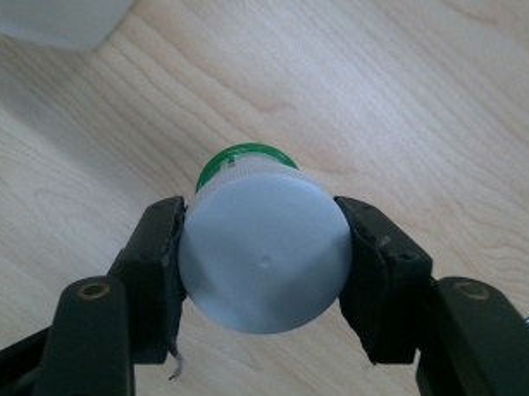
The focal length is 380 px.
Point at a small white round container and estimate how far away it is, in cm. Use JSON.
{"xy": [266, 238], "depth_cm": 8.4}
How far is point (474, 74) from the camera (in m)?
0.190
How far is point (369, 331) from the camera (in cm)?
7.8
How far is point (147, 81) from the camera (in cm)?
19.2
